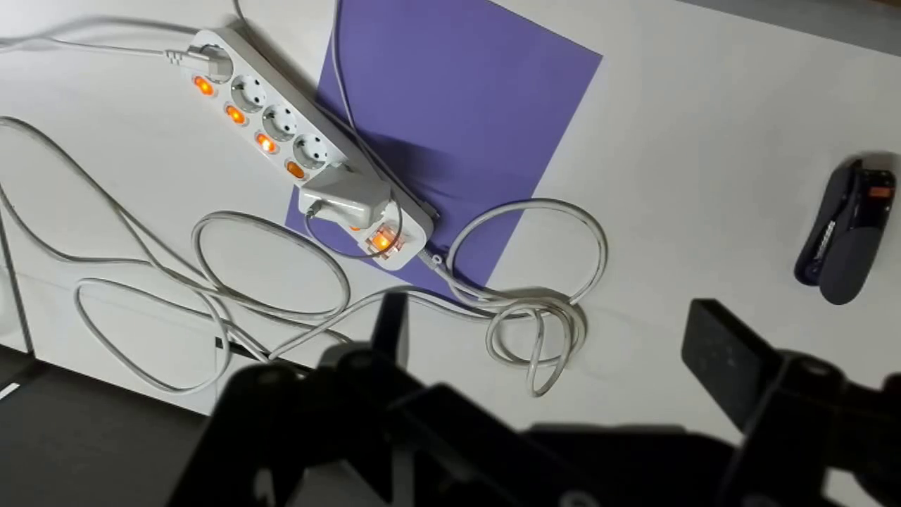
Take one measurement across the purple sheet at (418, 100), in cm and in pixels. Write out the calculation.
Real size ≈ 24.3 cm
Edges: (340, 62), (548, 164)
Size in pixels = √((548 − 340)² + (164 − 62)²) = 232 px
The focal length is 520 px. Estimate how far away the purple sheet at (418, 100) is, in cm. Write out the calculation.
Distance = focal length × real size / size in pixels = 520 × 24.3 / 232 = 54.5 cm
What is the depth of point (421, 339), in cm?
68.8
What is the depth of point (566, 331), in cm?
62.3
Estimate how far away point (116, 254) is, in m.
0.728
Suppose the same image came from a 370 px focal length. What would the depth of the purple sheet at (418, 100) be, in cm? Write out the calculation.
Distance = focal length × real size / size in pixels = 370 × 24.3 / 232 = 38.8 cm
